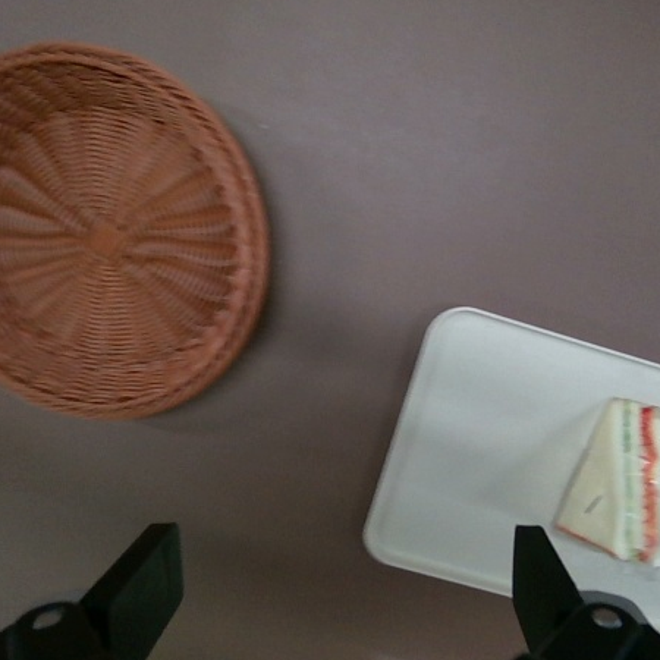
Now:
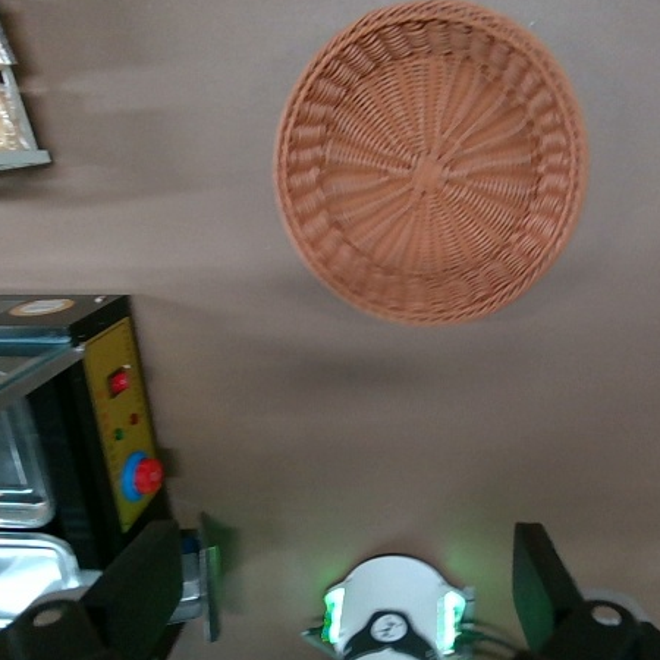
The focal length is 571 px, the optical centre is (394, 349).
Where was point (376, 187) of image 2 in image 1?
[50, 235]
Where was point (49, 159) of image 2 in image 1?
out of view
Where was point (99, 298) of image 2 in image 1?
out of view
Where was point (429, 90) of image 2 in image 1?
[131, 152]
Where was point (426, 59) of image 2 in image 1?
[136, 119]
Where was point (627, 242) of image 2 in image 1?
[316, 390]
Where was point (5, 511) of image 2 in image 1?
out of view
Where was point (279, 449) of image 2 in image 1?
out of view
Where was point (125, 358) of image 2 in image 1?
out of view
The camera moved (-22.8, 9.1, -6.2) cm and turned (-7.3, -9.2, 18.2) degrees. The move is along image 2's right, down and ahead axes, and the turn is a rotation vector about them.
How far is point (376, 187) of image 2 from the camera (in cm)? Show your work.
Same point in image 1: (50, 235)
Lens distortion: small
Without the rotation = (50, 235) rotated by (7.3, 9.2, -18.2) degrees = (130, 265)
Disparity in x = 130 - 376 = -246 px
Pixels from centre = 130 - 394 = -264 px
Depth = (focal length * move right - pixels from centre * move ahead) / disparity = (571 * (-22.8) - (-264) * (-6.2)) / (-246) = (-13018.8 - 1636.8) / (-246) = -14655.6 / (-246) = 59.6 cm
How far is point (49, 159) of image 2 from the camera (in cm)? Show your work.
Same point in image 1: out of view, so can't triangulate
Estimated depth ≈ 60.1 cm
